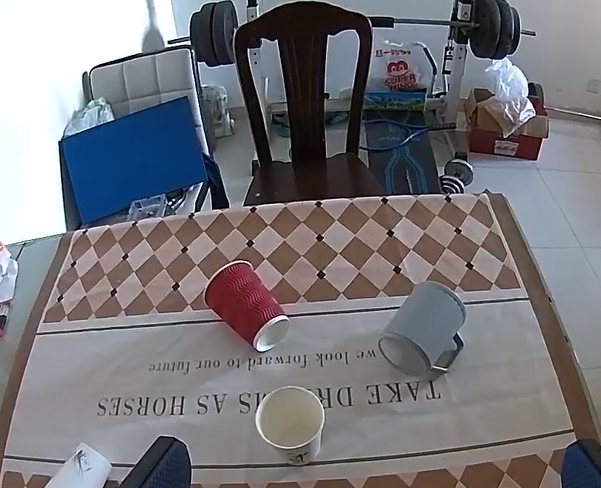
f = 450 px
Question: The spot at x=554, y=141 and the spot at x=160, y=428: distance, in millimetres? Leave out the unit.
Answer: 2601

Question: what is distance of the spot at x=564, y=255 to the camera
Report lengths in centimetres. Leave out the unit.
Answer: 164.4

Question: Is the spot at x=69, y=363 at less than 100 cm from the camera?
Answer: Yes.

